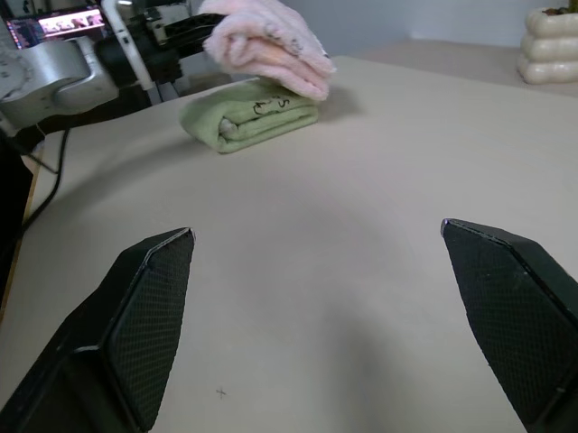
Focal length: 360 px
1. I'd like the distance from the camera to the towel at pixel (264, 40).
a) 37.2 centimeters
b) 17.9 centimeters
a)
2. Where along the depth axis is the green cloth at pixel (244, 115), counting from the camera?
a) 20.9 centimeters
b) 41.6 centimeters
b)
